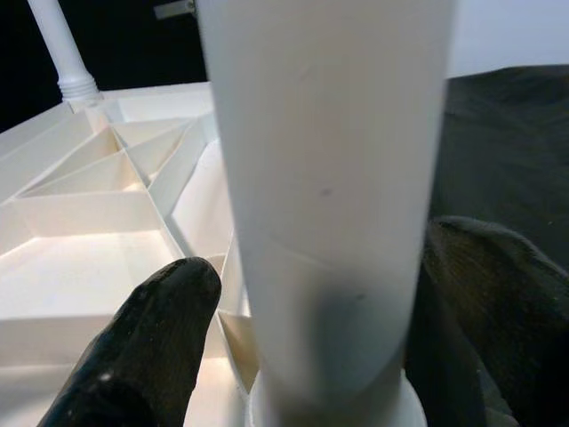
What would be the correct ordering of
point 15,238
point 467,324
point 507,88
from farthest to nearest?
point 507,88 > point 15,238 > point 467,324

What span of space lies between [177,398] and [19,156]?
1.162ft

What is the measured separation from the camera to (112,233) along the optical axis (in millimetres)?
266

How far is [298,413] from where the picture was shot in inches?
3.05

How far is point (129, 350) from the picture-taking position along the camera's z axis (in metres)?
0.062

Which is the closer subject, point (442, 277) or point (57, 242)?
point (442, 277)

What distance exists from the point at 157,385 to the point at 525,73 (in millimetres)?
547

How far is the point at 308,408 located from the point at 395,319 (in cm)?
2.9

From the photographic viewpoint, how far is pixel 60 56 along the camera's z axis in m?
0.396

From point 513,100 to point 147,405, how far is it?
538 millimetres

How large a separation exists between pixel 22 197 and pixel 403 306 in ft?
0.992

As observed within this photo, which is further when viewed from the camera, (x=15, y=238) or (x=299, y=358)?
(x=15, y=238)

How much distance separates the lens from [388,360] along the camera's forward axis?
0.225ft

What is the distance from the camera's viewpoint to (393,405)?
8.5 centimetres

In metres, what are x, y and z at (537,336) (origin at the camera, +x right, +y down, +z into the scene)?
(0.044, 0.022, 0.062)

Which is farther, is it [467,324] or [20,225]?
[20,225]

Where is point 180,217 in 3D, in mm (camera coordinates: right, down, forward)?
(-81, 7, 280)

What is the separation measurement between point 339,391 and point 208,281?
42 mm

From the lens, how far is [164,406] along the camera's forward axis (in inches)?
2.57

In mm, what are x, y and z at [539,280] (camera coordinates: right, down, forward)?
(45, 13, 64)

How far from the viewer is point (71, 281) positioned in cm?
22.3

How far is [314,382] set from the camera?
0.069m

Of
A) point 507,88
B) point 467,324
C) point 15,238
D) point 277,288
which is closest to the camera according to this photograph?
point 277,288
